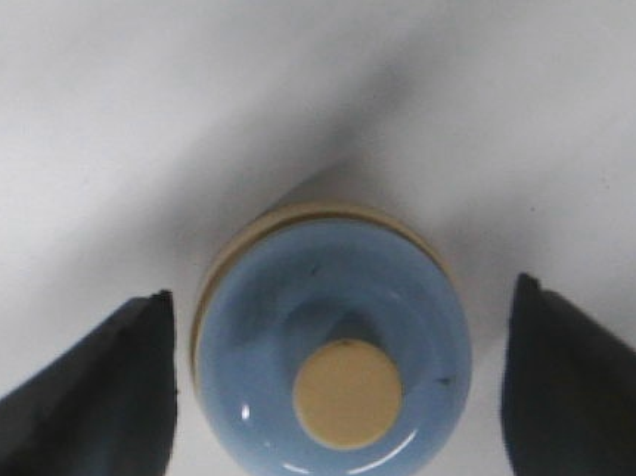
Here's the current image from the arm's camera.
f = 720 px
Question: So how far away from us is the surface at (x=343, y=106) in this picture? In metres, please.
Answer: 0.166 metres

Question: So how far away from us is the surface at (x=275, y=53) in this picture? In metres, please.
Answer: 0.163 metres

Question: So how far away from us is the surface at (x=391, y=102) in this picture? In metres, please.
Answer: 0.166 metres

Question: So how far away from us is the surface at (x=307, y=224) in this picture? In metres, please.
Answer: 0.151 metres

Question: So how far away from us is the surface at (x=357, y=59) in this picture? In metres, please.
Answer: 0.164 metres

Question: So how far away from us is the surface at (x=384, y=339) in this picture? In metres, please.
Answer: 0.139 metres

